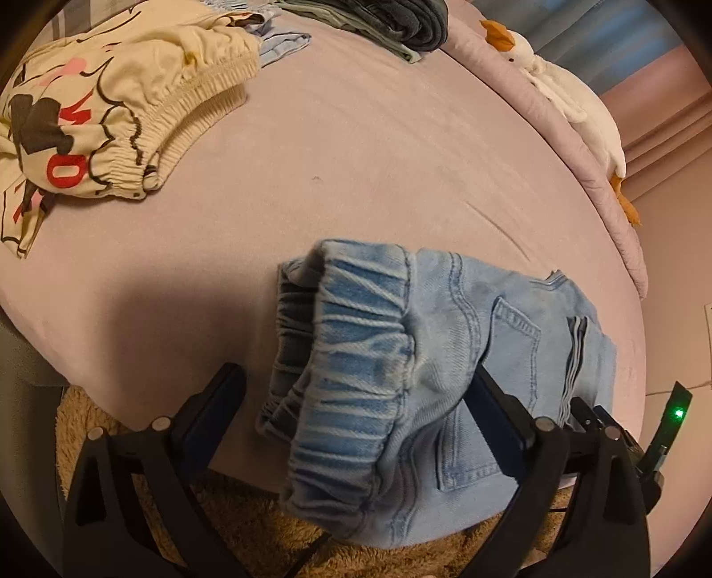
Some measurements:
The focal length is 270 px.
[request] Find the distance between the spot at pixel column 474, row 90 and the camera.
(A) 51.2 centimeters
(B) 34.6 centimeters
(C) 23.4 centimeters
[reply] B
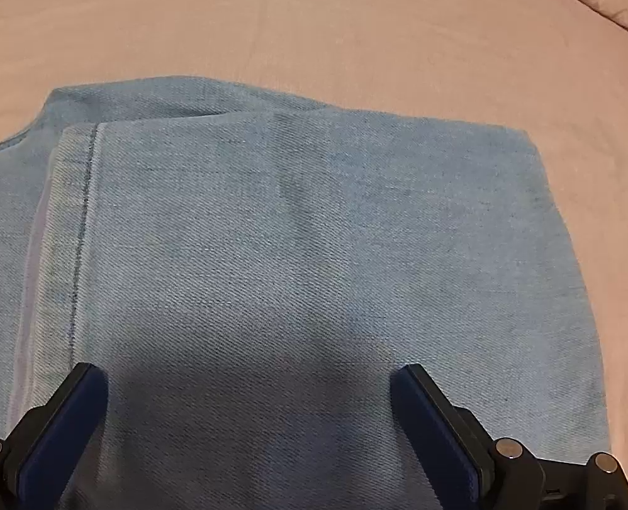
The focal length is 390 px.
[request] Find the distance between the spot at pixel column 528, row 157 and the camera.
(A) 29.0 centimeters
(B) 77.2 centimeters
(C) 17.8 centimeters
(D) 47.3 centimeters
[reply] C
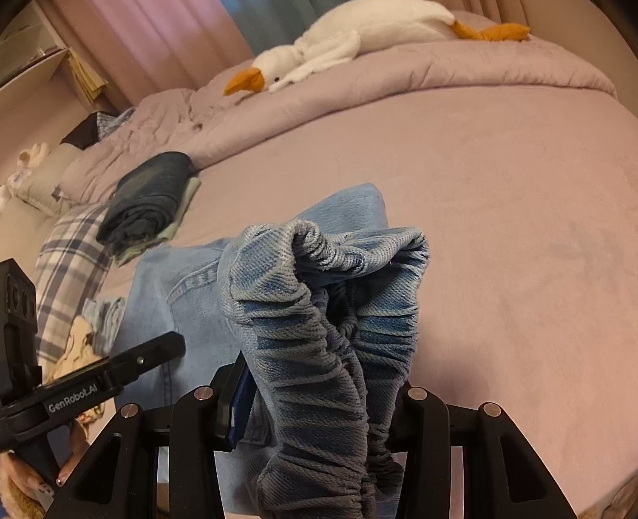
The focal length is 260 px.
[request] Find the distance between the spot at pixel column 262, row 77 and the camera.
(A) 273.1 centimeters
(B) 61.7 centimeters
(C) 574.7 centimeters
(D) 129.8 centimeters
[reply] B
